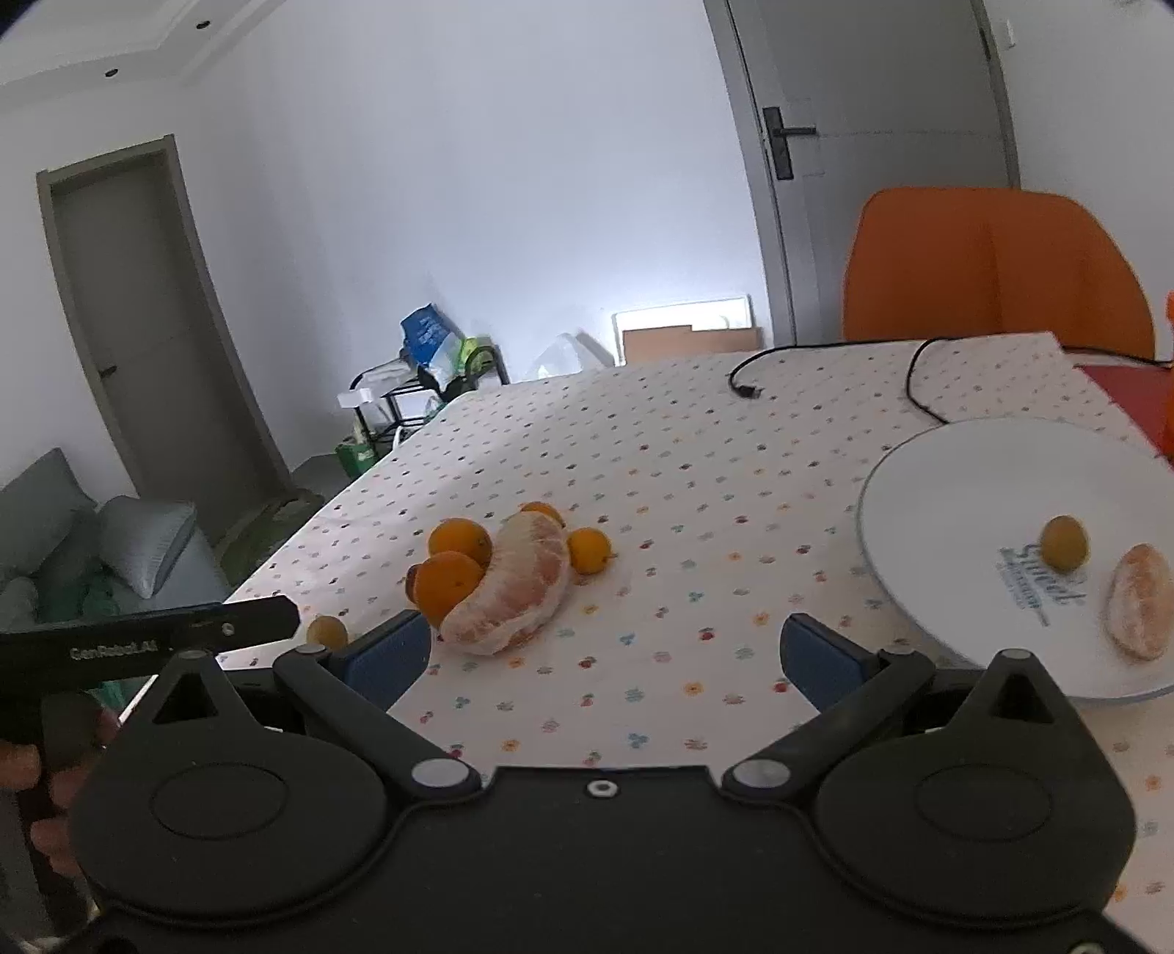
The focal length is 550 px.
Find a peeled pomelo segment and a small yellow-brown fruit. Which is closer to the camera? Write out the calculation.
Peeled pomelo segment: pixel (527, 577), depth: about 27.1 cm
Small yellow-brown fruit: pixel (1062, 541), depth: about 19.0 cm
Comparison: 19.0 < 27.1
Closer: small yellow-brown fruit
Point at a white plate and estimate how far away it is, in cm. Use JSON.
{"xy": [952, 514], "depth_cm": 24.6}
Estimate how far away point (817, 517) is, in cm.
29.2
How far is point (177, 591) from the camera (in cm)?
120.9
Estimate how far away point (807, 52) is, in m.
1.138
